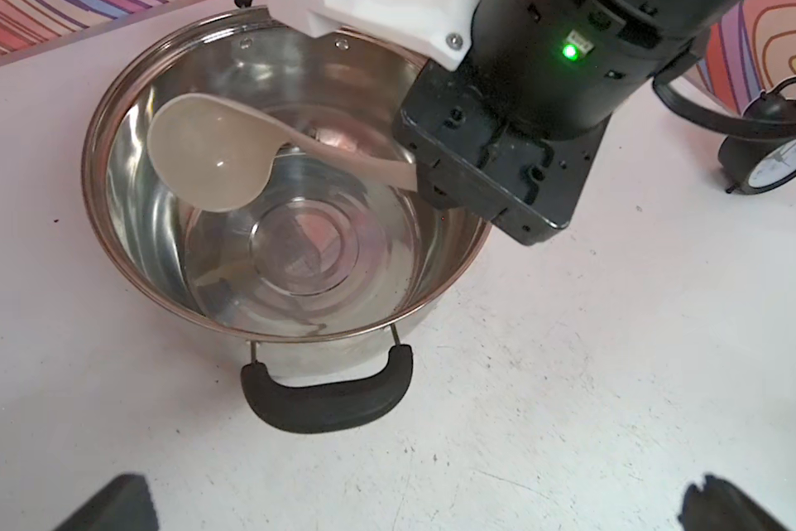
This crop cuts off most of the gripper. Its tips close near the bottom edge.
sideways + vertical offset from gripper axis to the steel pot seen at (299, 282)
Left 9.4cm, then down 16.2cm
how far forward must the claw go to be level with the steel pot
29.3cm
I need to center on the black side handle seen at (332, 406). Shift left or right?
Left
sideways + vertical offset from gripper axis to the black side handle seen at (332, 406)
Left 4.2cm, then down 11.4cm
